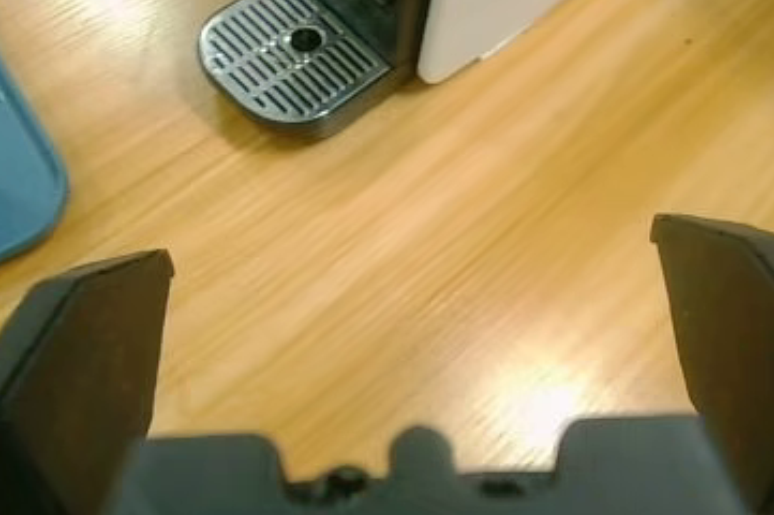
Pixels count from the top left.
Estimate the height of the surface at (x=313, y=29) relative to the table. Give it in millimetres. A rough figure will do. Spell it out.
twenty-five millimetres

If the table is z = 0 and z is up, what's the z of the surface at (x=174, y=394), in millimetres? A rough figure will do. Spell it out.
zero millimetres

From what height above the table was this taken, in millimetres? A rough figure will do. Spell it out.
two hundred eighty-six millimetres

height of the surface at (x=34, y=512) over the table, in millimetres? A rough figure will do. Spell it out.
one hundred ninety-six millimetres

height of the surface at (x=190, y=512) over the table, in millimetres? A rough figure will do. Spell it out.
two hundred thirty millimetres

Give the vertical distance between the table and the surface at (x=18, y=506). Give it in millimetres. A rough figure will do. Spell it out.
one hundred ninety-seven millimetres

